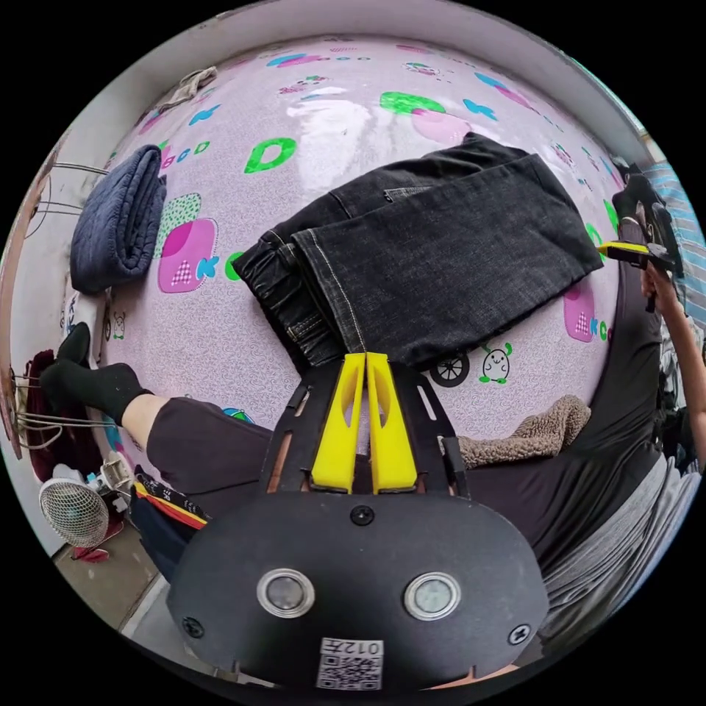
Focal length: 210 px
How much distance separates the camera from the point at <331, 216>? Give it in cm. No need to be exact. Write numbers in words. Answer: Seventeen centimetres.
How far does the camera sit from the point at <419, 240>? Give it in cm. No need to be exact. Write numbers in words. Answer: Eighteen centimetres.
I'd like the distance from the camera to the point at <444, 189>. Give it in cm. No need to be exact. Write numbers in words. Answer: Seventeen centimetres.
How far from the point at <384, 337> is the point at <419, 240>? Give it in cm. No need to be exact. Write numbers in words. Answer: Ten centimetres.
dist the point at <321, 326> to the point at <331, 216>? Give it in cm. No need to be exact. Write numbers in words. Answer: Eleven centimetres.
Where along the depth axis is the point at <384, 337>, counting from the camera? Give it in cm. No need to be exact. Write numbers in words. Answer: Eighteen centimetres.
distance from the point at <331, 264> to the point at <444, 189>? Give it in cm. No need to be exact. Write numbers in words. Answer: Sixteen centimetres.
